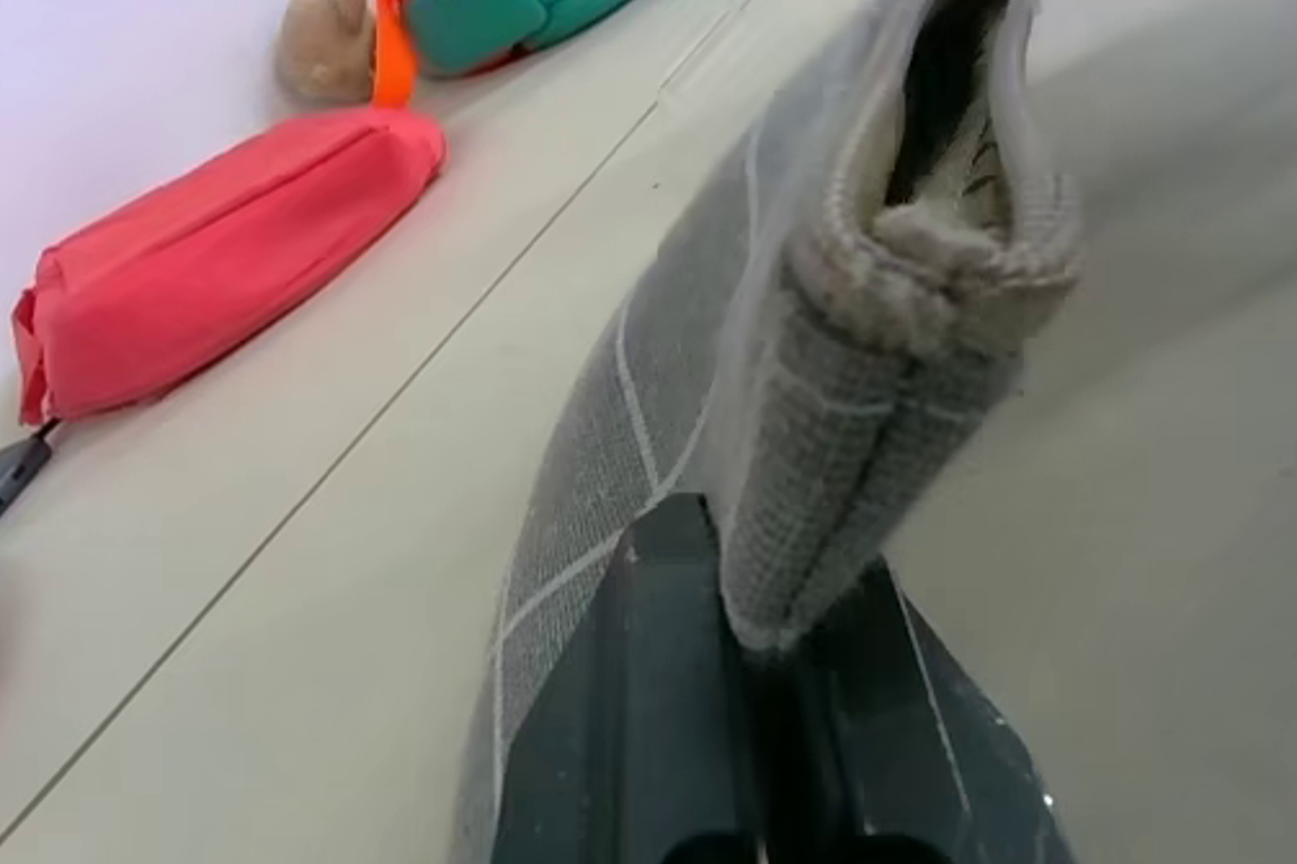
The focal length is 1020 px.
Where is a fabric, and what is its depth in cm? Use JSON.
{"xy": [132, 303], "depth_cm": 42.9}
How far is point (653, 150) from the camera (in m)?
0.377
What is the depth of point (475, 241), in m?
0.390
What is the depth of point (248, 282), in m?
0.439
